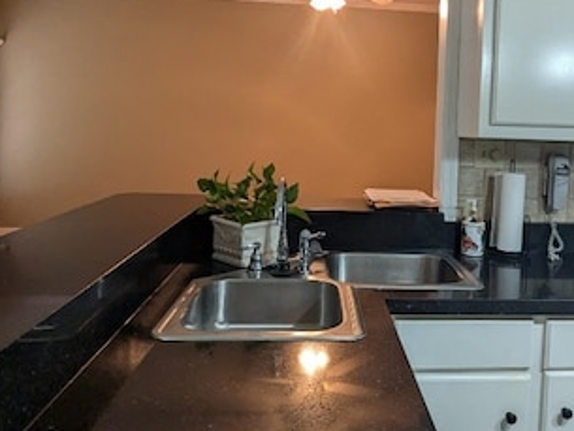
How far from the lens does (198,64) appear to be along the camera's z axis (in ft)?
18.6

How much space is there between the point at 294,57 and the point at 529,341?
4326 mm

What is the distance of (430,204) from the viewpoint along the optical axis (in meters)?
2.32

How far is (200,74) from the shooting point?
5686 millimetres

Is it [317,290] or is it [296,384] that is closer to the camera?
[296,384]

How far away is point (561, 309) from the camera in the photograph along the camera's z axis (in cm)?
170

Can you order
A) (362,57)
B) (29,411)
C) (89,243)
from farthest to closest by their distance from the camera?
(362,57)
(89,243)
(29,411)

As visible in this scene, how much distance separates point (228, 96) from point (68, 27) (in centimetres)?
149

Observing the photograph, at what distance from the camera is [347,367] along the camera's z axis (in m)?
1.25

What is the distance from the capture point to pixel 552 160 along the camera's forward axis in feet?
7.17

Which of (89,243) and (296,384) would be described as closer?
(296,384)

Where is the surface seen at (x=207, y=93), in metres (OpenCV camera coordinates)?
(-0.69, -1.11, 5.70)

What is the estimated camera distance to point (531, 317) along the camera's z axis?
5.64ft

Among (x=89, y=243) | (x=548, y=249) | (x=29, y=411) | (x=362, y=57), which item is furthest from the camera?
(x=362, y=57)

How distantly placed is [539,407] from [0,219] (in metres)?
5.30

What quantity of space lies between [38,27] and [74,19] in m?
0.30

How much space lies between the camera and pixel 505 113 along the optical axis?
189 centimetres

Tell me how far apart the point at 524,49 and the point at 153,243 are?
4.08 feet

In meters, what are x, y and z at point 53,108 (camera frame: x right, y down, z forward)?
(-2.00, -0.96, 5.77)

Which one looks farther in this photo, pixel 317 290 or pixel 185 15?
pixel 185 15

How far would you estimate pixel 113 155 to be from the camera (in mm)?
5828

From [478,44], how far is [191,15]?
415cm

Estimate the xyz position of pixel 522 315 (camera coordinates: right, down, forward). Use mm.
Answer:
(661, 280, 1714)
